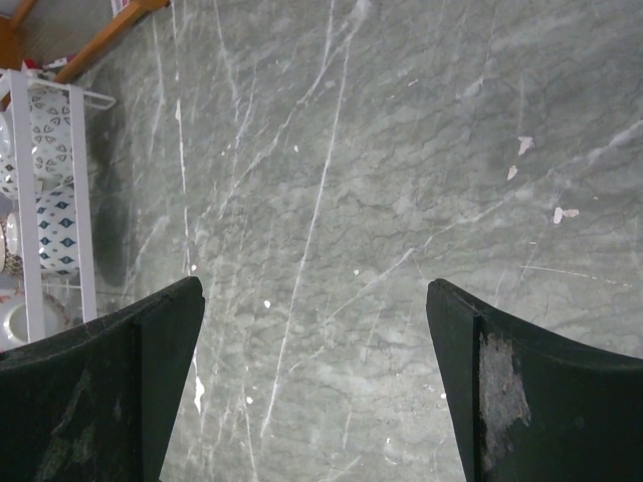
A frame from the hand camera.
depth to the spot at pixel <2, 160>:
515 millimeters
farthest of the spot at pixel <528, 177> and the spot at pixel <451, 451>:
the spot at pixel <451, 451>
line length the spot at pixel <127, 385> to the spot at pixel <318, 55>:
265 millimeters
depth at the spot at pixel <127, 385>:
90 millimeters
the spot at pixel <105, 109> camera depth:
518 millimeters
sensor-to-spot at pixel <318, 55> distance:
291 millimeters
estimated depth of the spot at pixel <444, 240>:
235 millimeters
